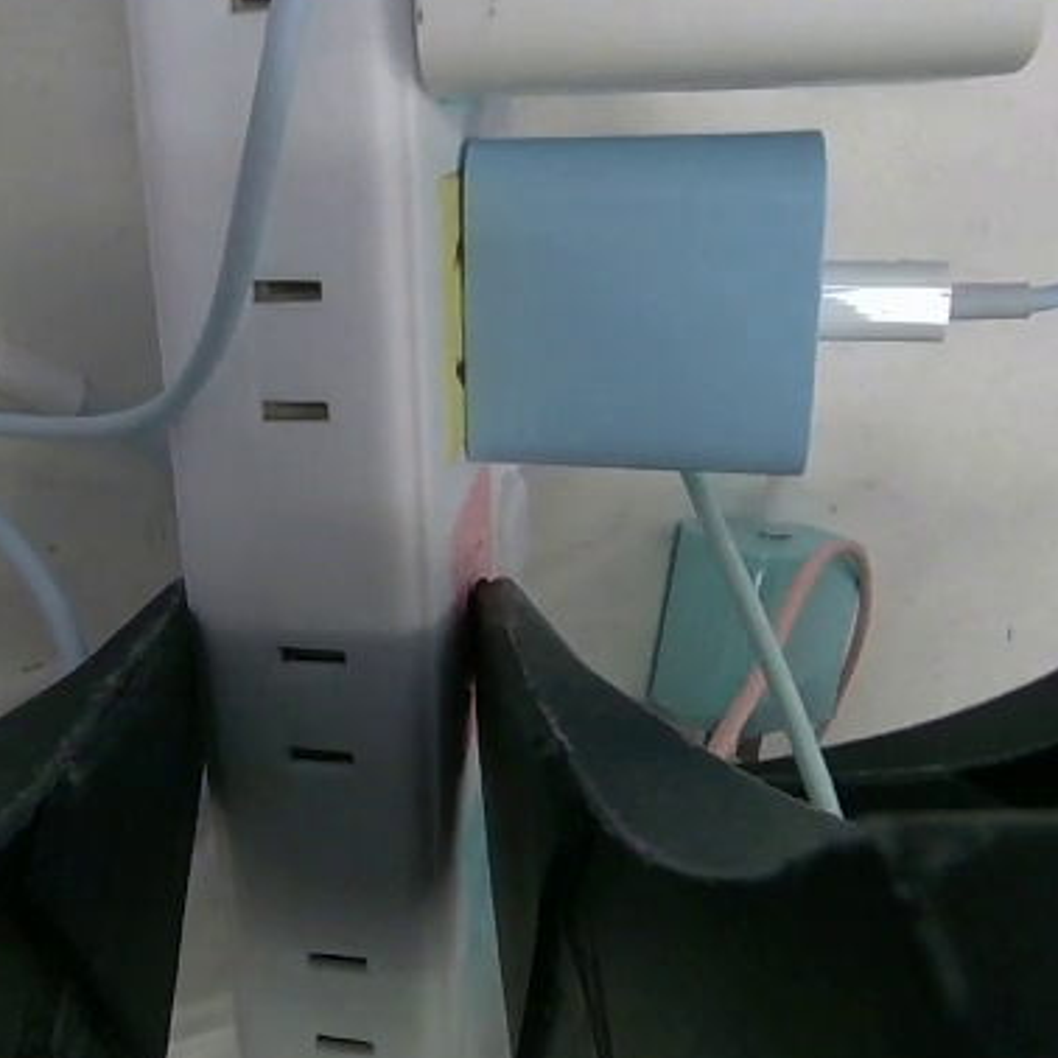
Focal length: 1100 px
**Question:** If you read the photo like a line of English text, does the socket come after or before the middle?
**Answer:** before

**Question:** If a point cloud filter discards everything beyond a cutoff distance, which of the loose teal plug or the socket could survive while the other is cut?
**Answer:** the socket

**Question:** To stop the socket from being pushed sideways into the loose teal plug, which side of the socket should a stopper go on, left or right, as the camera sees it?
**Answer:** right

**Question:** Does the loose teal plug appear somewhere other than right of the photo's centre?
**Answer:** no

